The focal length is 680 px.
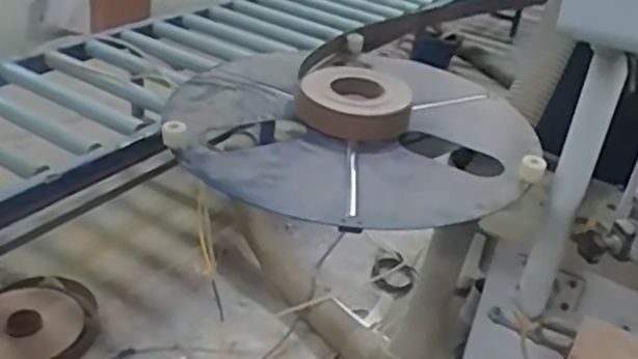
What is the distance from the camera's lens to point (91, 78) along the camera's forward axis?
2470 millimetres

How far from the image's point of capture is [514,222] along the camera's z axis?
161.9cm

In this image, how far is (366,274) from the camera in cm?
248.5

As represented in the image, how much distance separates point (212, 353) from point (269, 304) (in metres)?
0.525

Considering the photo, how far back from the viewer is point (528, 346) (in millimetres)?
1800

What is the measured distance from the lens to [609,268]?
5.110ft

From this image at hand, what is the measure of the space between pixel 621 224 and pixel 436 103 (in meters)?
0.463

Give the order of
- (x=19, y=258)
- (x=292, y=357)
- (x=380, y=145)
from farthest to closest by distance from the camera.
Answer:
(x=19, y=258), (x=292, y=357), (x=380, y=145)

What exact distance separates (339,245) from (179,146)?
132.9cm

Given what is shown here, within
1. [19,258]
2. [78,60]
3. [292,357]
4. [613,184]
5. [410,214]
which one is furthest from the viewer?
[78,60]

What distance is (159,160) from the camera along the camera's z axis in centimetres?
257.8

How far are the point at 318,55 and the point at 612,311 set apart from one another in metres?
0.917

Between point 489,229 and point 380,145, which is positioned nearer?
point 380,145

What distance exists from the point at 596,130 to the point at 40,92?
2010mm

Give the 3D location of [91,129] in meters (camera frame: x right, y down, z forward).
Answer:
(-0.894, -0.198, 2.661)

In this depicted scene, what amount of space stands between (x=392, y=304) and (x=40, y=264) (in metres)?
1.235

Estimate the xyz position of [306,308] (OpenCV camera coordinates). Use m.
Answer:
(-0.042, 0.414, 2.164)

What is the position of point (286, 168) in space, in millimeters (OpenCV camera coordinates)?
(-57, -19, 1179)

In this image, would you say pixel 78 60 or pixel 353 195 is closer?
pixel 353 195

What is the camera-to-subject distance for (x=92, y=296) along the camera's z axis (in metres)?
2.186

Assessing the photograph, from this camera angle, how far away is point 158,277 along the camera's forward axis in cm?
254.8

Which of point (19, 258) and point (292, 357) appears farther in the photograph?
point (19, 258)

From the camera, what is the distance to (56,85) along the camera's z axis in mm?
2498
